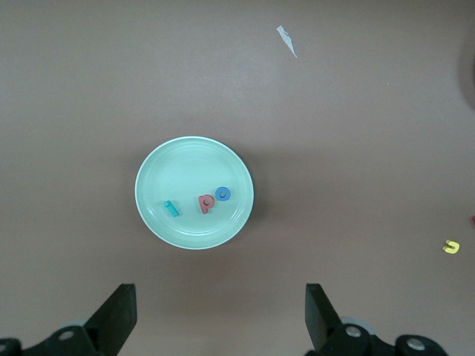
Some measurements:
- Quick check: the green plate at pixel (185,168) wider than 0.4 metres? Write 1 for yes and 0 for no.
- 0
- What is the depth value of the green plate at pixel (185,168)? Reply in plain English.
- The distance between the lens and the green plate at pixel (185,168) is 49.3 centimetres.
